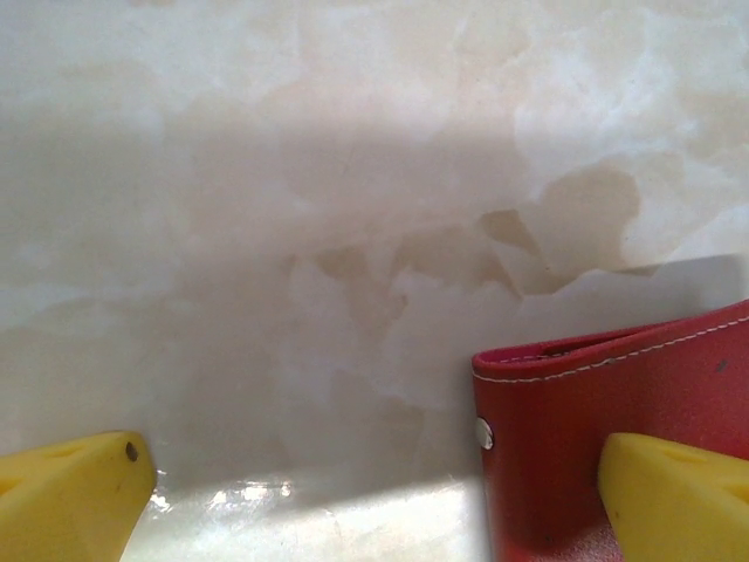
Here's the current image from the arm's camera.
**What move in the plane perpendicular to the gripper's axis makes the tool tip face the small red folding card holder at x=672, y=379 head-on (centimetres)?**
That's 6.3 centimetres to the right and 1.2 centimetres up.

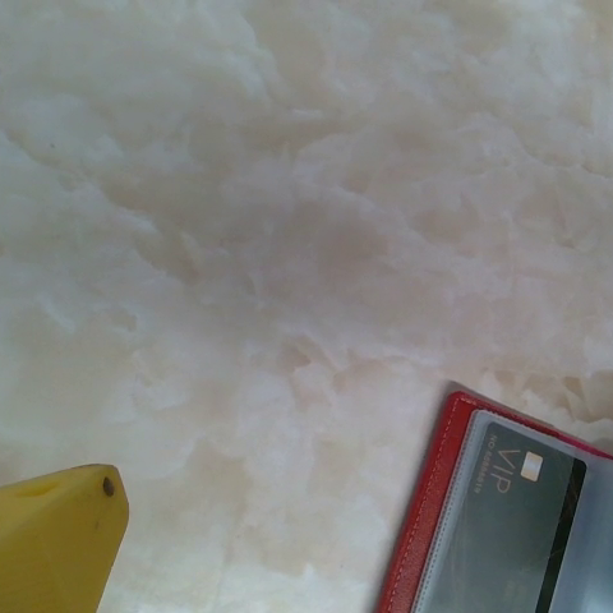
**What move in the plane perpendicular to the gripper's axis makes the tool tip face the black VIP credit card at x=499, y=558 head-on (centimetres)?**
That's 5.3 centimetres to the right and 11.3 centimetres down.

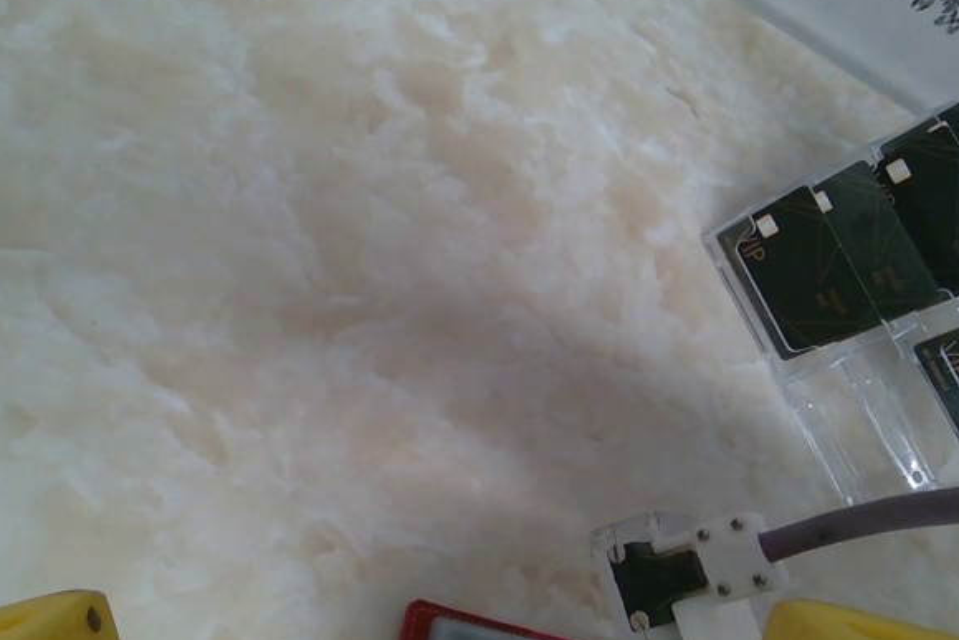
**What move in the plane perpendicular to the gripper's axis makes the tool tip face the black VIP credit card at x=925, y=171 head-on (centimetres)?**
That's 26.0 centimetres to the right and 2.6 centimetres up.

